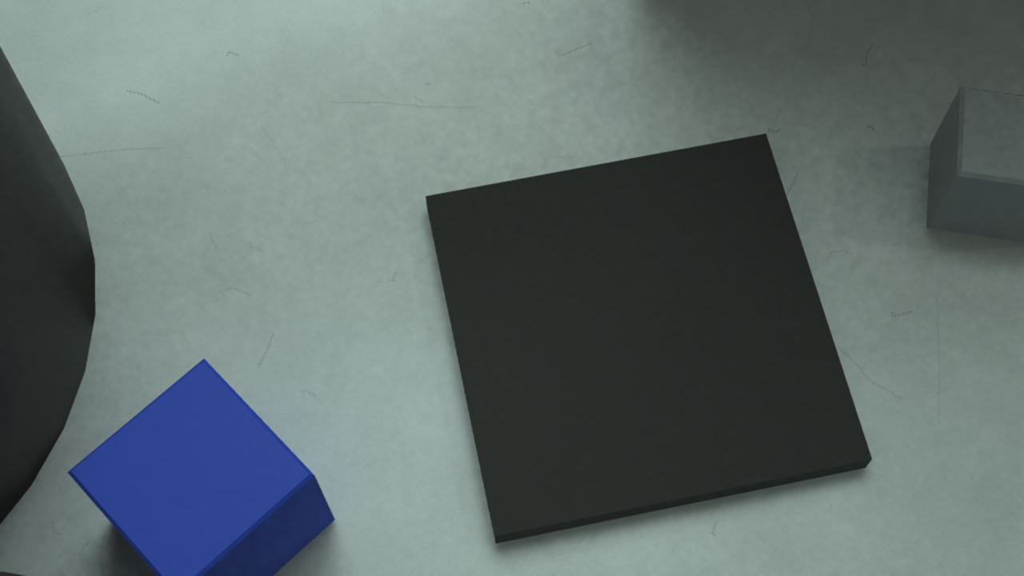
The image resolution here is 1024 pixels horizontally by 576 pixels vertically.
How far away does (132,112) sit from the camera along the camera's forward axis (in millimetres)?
416

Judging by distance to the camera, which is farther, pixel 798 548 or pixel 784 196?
pixel 784 196

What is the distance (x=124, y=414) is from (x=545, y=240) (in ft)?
0.41

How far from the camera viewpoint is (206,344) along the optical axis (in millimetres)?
385

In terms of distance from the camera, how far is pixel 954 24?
0.43 metres

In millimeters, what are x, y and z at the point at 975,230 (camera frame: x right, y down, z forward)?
(131, -16, 394)

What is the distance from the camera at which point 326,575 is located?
35.8cm

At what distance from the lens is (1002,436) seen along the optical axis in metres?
0.37

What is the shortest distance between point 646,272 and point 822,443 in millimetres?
66

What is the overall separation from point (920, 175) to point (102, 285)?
0.24 metres

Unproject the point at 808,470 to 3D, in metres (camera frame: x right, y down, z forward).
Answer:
(0.077, 0.047, 0.361)

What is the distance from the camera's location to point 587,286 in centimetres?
38.3

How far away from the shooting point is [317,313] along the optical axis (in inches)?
15.29

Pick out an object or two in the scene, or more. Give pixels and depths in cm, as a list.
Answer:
- tile (640, 338): 37.6 cm

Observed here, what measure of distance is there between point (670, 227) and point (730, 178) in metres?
0.02

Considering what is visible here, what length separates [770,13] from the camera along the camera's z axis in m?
0.43

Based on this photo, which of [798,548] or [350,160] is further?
[350,160]

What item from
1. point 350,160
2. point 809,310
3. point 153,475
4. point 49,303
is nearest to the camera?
point 153,475
